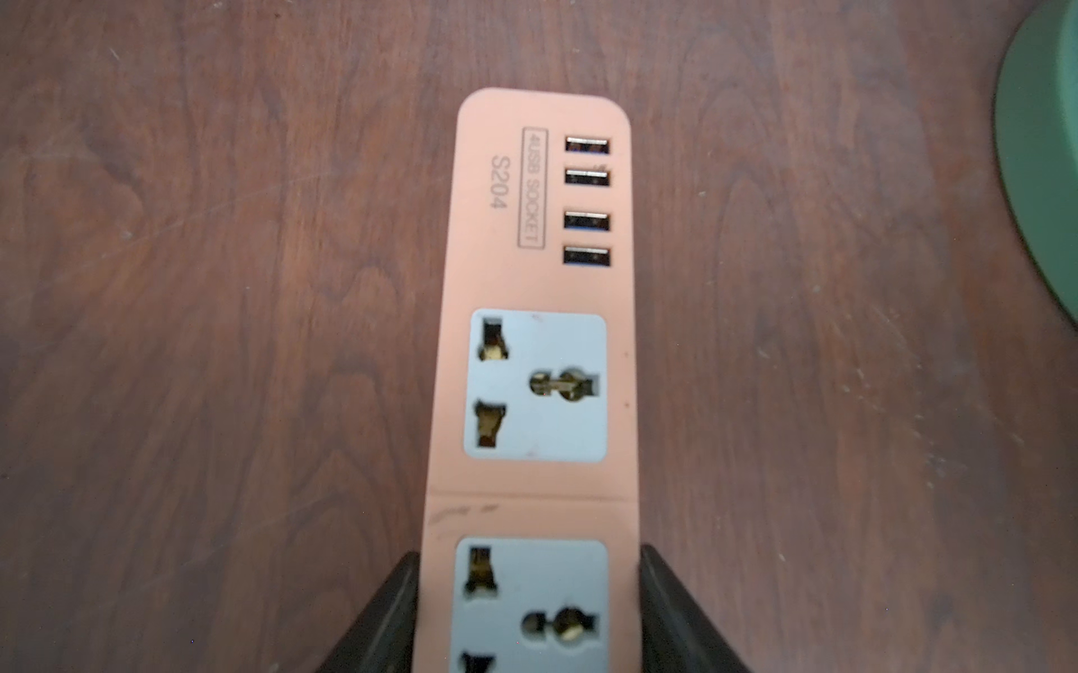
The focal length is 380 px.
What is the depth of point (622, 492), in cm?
9.3
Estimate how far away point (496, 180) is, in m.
0.108
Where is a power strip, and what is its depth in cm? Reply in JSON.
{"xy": [529, 582], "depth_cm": 8.6}
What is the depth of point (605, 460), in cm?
9.4
